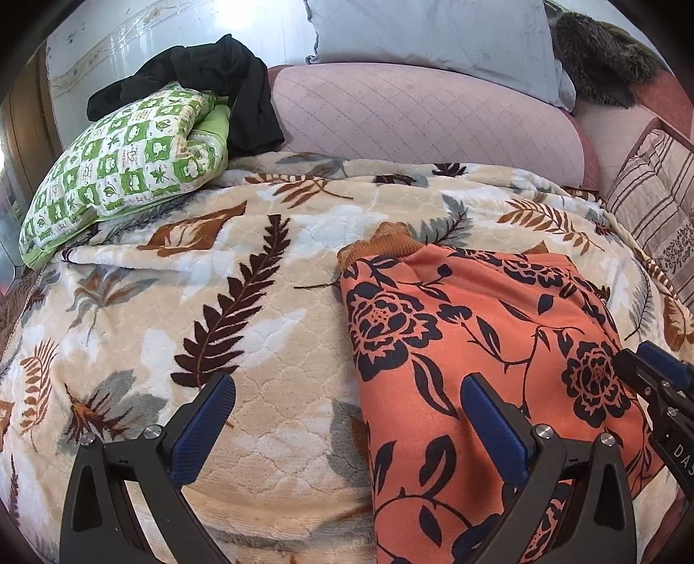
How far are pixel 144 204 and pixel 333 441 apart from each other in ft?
1.31

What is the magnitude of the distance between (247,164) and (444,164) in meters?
0.32

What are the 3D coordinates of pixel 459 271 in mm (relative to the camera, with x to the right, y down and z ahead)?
(88, -20, 194)

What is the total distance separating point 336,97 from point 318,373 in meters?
0.40

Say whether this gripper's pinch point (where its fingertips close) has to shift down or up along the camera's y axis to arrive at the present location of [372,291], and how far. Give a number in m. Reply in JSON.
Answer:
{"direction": "up", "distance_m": 0.039}

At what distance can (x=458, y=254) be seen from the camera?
0.19m

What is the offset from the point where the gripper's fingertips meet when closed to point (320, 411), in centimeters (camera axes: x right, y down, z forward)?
(-1.7, 4.1, 3.5)

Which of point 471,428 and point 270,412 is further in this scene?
point 270,412

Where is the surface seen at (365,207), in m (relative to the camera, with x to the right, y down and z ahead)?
(0.024, -0.109, 0.308)

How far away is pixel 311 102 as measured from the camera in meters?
0.34

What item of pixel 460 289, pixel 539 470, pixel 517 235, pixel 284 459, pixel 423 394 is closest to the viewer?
pixel 539 470

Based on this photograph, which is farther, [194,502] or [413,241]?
[413,241]

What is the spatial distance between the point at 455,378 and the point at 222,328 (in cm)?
18.2

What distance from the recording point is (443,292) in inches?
7.27

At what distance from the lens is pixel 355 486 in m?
0.13

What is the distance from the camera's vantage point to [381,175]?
375 mm

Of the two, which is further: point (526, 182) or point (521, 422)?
point (526, 182)

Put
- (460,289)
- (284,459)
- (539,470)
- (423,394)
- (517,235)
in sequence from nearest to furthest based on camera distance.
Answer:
(539,470)
(423,394)
(284,459)
(460,289)
(517,235)

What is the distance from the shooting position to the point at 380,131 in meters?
0.35

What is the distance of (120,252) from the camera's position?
0.812ft

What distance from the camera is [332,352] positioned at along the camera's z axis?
195 millimetres

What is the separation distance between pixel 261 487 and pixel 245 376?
0.08 meters

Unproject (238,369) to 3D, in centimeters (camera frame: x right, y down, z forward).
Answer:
(-8.1, 5.4, 18.4)

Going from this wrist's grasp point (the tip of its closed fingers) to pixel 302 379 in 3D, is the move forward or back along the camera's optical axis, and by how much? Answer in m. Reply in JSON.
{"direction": "forward", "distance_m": 0.050}

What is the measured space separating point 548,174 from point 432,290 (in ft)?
1.41

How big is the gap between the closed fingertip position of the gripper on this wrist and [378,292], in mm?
62

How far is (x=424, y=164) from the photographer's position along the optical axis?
0.38 meters
